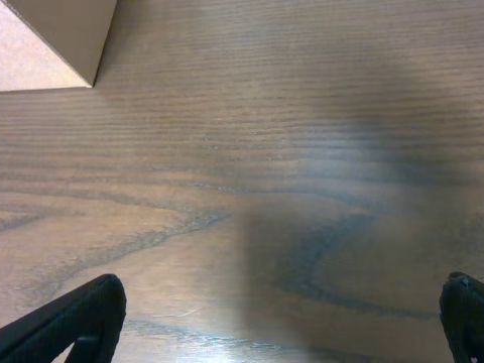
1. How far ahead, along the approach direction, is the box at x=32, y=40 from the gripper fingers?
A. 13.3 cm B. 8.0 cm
A.
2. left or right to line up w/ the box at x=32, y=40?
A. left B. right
A.
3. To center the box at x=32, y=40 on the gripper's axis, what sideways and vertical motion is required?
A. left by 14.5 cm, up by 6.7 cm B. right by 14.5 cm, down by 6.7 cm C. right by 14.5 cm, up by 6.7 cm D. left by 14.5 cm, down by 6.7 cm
A.
